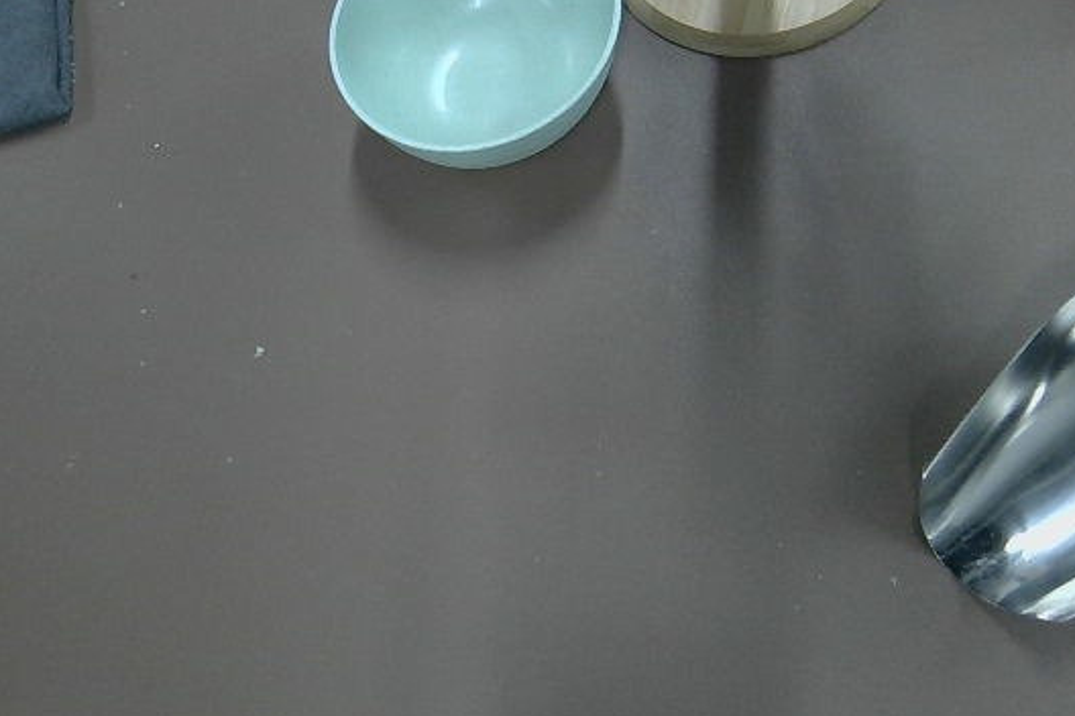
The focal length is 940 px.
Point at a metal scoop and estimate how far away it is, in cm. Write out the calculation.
Position in the image: (1041, 509)
Opposite edges: (1043, 326), (1043, 619)
Span in the image = 619 − 326 = 293 px
True span ≈ 10.6 cm
Distance = focal length × true span ÷ span in the image = 940 × 10.6 ÷ 293 = 34.0 cm
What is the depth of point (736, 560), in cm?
37.7
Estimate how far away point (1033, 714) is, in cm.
33.9
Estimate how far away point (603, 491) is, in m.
0.397
